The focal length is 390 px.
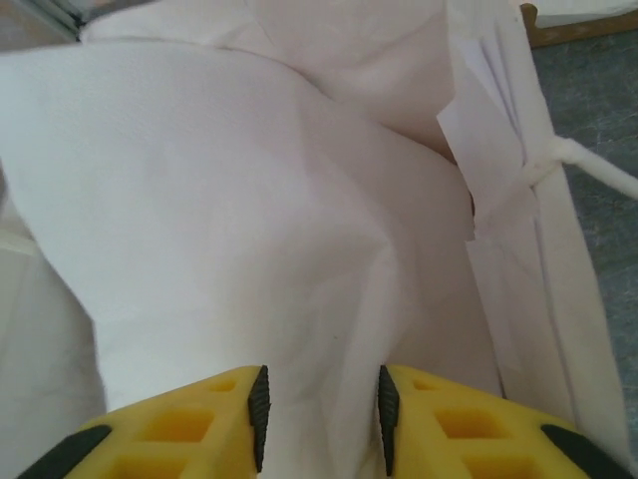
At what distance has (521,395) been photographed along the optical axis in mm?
88

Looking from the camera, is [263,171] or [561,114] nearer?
[263,171]

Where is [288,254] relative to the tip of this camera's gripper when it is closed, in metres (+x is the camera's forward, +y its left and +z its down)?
(0.018, 0.010, -0.030)

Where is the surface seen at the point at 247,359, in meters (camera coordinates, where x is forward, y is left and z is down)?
(0.110, 0.021, 0.035)

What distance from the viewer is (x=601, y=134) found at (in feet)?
0.986

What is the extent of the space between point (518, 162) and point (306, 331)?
0.070 m

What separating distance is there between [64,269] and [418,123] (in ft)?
0.419

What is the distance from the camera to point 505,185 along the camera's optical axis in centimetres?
8.4

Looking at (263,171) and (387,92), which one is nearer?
(263,171)

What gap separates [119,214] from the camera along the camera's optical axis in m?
0.112

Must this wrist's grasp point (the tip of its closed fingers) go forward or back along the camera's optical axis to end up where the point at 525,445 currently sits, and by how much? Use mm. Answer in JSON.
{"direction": "back", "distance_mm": 35}

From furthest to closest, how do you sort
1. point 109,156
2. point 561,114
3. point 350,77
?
point 561,114, point 350,77, point 109,156

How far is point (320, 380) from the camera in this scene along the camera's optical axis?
0.109m

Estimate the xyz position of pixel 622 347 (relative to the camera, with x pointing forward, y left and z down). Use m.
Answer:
(0.265, -0.206, 0.077)

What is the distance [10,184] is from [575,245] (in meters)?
0.141

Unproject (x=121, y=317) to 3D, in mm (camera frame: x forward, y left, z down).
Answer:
(118, 61, 25)

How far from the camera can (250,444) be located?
0.263 feet

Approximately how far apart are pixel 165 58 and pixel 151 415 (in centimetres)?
9.6

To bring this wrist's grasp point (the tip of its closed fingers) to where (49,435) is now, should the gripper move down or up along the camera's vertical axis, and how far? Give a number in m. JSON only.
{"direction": "down", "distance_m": 0.030}

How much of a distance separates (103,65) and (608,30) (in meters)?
0.372

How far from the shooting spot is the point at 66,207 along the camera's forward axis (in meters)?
0.112

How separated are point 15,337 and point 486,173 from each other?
0.140m

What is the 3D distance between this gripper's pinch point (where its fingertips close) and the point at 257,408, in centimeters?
1.7

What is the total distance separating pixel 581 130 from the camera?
306mm

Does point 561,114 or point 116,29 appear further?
point 561,114

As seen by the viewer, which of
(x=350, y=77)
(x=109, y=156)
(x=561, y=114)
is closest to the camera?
(x=109, y=156)

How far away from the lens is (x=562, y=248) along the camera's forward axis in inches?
2.63
